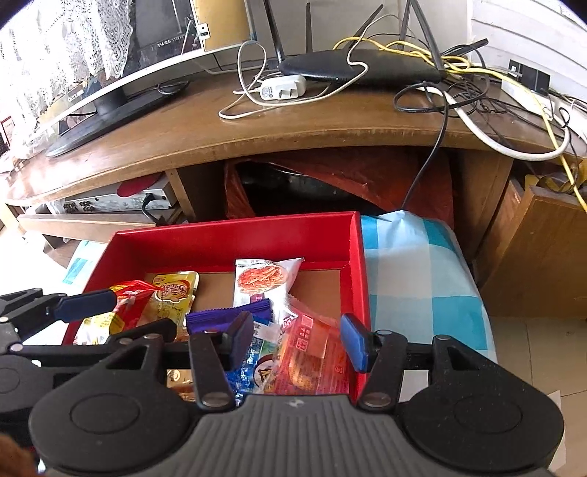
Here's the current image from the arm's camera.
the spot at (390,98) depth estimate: 26 cm.
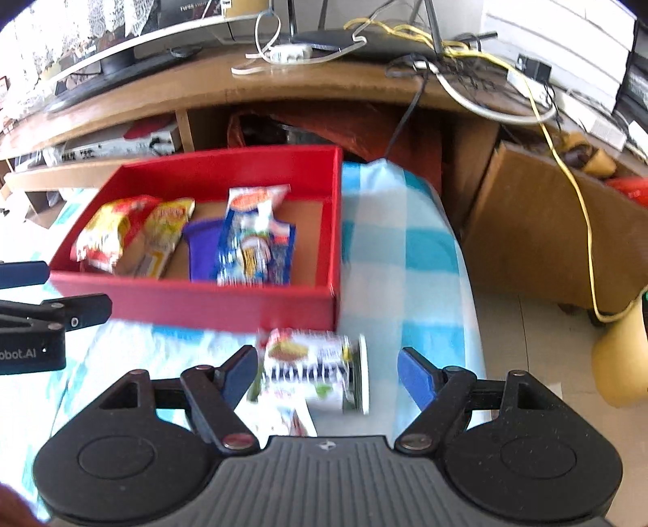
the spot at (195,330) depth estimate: 24 cm.
